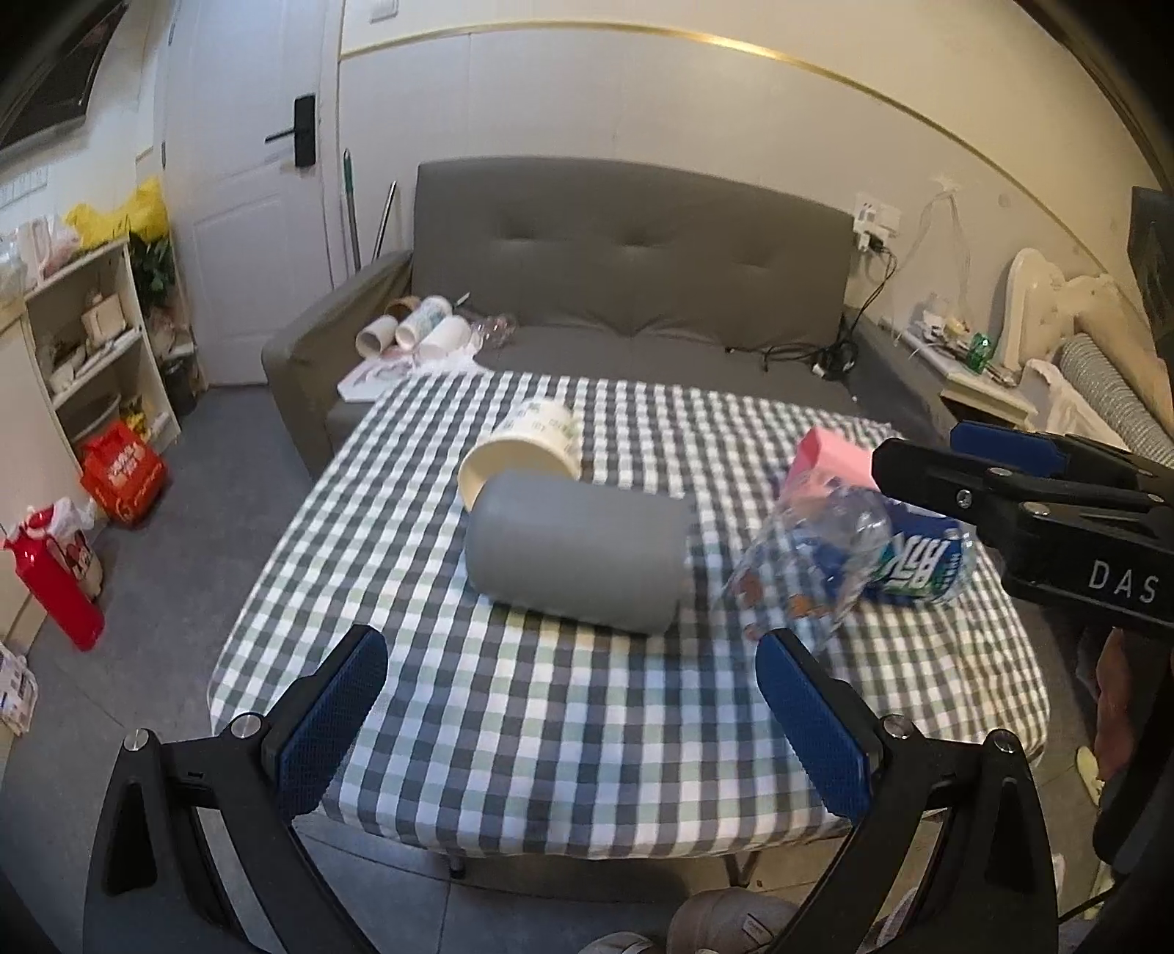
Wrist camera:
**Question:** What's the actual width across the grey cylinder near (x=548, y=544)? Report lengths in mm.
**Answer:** 64

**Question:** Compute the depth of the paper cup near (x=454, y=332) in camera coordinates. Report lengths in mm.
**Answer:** 928

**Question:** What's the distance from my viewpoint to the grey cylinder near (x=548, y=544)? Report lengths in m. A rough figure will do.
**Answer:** 0.20

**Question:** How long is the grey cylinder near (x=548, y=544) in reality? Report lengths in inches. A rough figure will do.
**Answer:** 4

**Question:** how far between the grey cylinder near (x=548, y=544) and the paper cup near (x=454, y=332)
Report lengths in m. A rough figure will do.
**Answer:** 0.86

